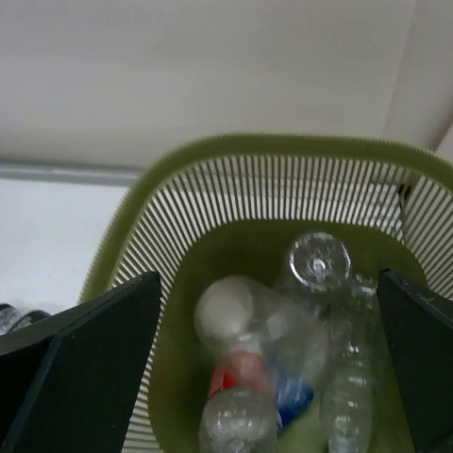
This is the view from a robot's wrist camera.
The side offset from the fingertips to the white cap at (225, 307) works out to 4.8 cm to the left.
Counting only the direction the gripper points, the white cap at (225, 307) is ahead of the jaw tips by 8.7 cm.
